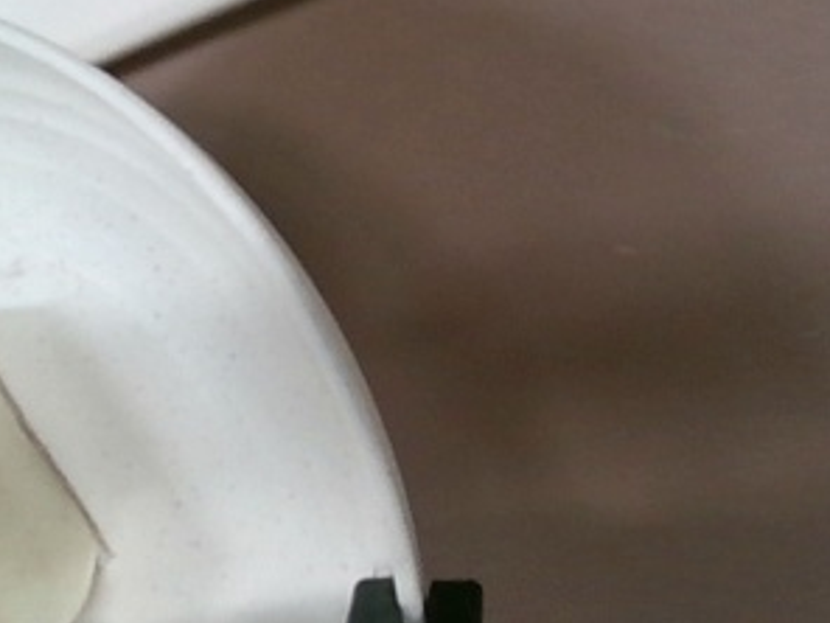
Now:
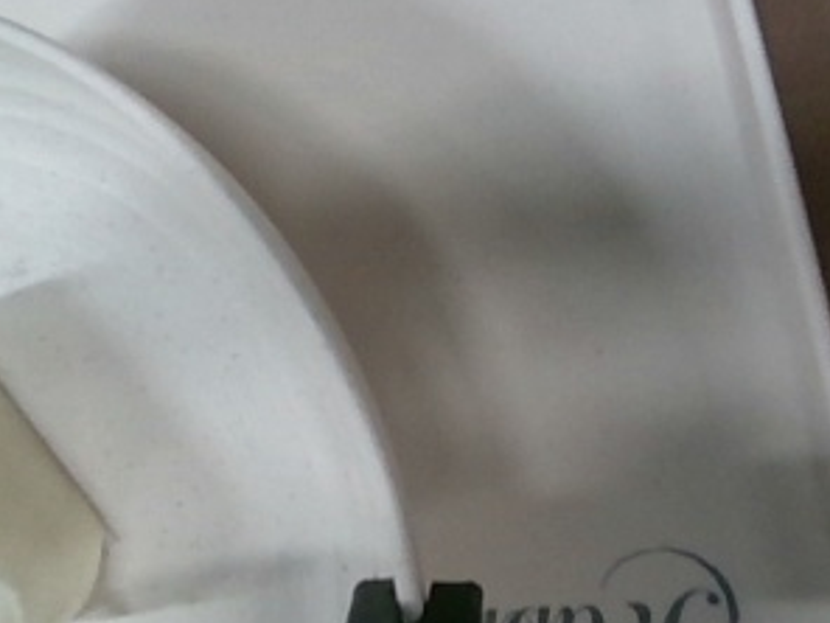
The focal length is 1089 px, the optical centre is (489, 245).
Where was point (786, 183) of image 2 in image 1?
out of view
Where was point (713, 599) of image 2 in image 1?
out of view
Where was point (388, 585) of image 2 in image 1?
on the gripper
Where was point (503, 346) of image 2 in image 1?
out of view
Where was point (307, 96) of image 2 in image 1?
out of view
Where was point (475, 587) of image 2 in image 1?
on the gripper
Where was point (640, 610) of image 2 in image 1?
out of view
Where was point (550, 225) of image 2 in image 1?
out of view
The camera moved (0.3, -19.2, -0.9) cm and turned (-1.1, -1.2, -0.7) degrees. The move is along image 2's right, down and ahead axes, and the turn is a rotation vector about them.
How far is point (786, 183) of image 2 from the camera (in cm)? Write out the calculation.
In image 1: out of view, so can't triangulate
Depth ≈ 16.6 cm
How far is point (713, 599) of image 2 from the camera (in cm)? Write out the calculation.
In image 1: out of view, so can't triangulate
Depth ≈ 18.7 cm
